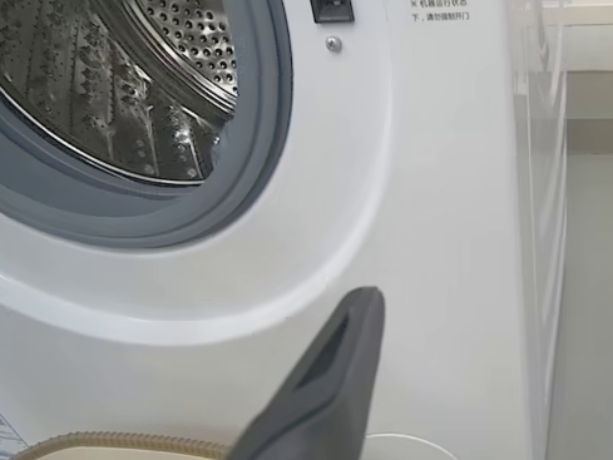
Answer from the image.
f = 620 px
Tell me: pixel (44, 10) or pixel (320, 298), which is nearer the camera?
That's pixel (320, 298).
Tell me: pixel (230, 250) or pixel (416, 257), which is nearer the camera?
That's pixel (416, 257).
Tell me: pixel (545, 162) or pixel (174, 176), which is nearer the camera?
That's pixel (545, 162).
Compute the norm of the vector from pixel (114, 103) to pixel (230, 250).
They're about 23.9 cm apart.
